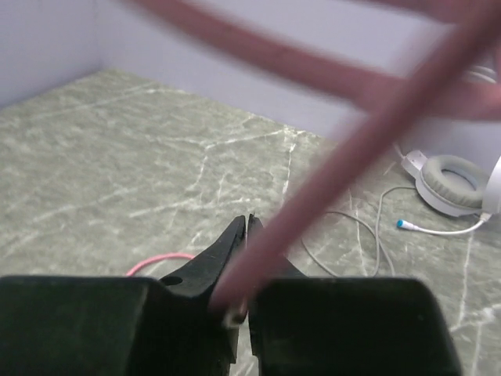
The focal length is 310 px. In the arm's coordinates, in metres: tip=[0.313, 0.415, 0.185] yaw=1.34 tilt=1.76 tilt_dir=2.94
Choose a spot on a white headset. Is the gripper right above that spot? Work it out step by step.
White headset: pixel (446, 178)
Spot straight below the gripper: (218, 366)
Offset right in the image ≈ 0.315 m
Offset up in the image ≈ 0.267 m
Image right, in the arm's axes = (cos(yaw), sin(yaw)) = (cos(1.34), sin(1.34)) = (0.229, 0.973)
Image up, in the arm's axes = (-sin(yaw), cos(yaw)) = (-0.973, 0.229)
Move = offset right × image right + offset up × image up = 0.315 × (0.229, 0.973) + 0.267 × (-0.973, 0.229) = (-0.188, 0.368) m
Goal = tip + move = (0.313, 0.415) + (-0.188, 0.368) = (0.125, 0.783) m
Distance to move = √((-0.188)² + 0.368²) = 0.413 m
Lined up (within 0.02 m)? 0.413 ≥ 0.02, so no
